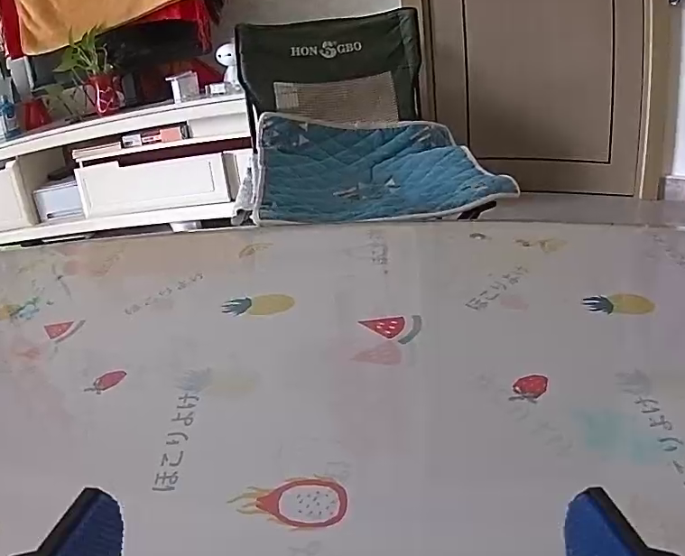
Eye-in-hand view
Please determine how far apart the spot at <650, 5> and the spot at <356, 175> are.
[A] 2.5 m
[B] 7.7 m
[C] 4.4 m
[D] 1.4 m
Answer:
D
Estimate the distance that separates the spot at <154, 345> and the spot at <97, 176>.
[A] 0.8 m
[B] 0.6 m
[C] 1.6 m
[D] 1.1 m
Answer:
C
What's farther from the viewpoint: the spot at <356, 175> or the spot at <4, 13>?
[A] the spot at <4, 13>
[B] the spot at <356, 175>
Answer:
A
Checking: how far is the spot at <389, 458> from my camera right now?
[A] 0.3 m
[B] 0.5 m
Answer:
A
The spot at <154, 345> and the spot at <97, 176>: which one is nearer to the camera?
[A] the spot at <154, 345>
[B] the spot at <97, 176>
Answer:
A
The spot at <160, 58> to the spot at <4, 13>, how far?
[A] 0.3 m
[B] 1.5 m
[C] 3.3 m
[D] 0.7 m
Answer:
D
